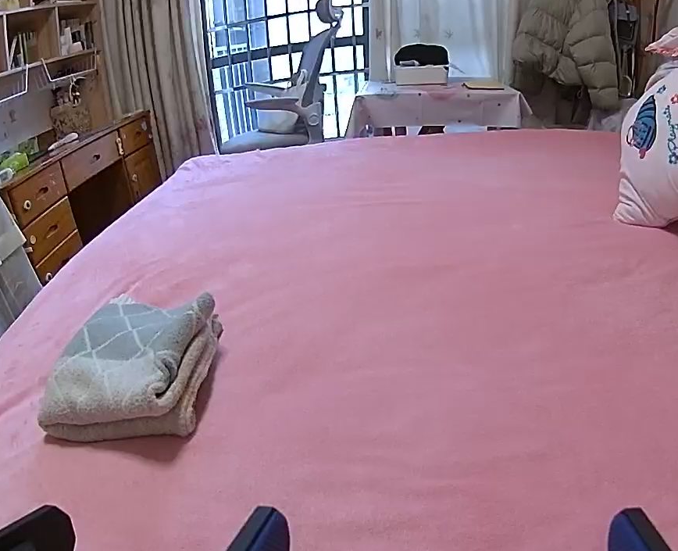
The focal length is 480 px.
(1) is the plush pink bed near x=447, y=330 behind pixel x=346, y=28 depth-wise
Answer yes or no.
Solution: no
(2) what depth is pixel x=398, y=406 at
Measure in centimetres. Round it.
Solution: 49 centimetres
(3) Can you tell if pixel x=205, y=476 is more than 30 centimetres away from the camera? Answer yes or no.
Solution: yes
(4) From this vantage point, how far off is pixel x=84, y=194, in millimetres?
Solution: 2110 millimetres
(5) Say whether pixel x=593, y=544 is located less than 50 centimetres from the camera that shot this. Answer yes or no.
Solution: yes
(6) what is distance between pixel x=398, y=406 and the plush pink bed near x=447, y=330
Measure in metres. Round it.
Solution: 0.15 metres
